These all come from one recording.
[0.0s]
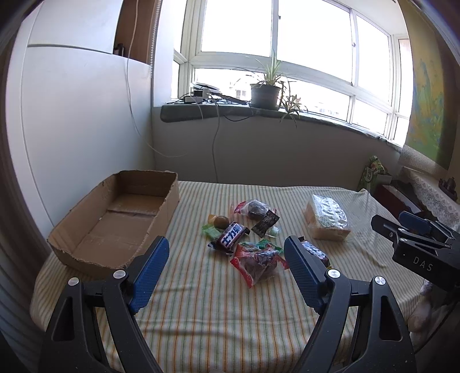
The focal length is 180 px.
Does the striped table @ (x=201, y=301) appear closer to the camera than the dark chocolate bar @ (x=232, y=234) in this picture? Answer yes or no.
Yes.
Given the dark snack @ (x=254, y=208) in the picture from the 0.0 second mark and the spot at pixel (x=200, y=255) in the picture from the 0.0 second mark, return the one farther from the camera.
The dark snack @ (x=254, y=208) in the picture from the 0.0 second mark.
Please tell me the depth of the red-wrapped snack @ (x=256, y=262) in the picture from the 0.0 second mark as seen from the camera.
22.2 centimetres.
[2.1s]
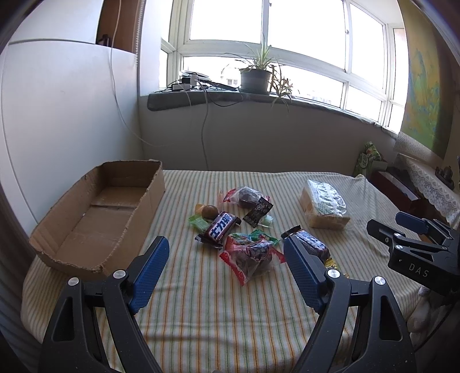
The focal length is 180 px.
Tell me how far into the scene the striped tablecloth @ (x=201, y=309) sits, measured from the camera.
16.1 centimetres.
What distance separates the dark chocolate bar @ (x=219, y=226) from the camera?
25.5 centimetres.
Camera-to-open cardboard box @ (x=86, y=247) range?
20.3 centimetres.
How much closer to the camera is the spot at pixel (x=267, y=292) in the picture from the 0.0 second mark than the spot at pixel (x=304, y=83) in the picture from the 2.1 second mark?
105.8 centimetres.
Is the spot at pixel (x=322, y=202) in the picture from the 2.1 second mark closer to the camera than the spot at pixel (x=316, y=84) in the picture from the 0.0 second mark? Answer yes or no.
Yes.
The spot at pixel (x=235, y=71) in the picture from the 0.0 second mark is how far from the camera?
122.4 centimetres.
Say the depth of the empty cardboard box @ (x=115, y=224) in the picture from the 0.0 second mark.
29.2 centimetres.
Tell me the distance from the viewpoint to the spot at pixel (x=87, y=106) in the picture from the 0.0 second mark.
29.4 centimetres.
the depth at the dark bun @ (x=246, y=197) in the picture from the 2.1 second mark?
31.3 centimetres.
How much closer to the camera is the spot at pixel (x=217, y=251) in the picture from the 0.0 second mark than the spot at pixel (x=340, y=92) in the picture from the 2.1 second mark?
101.1 centimetres.
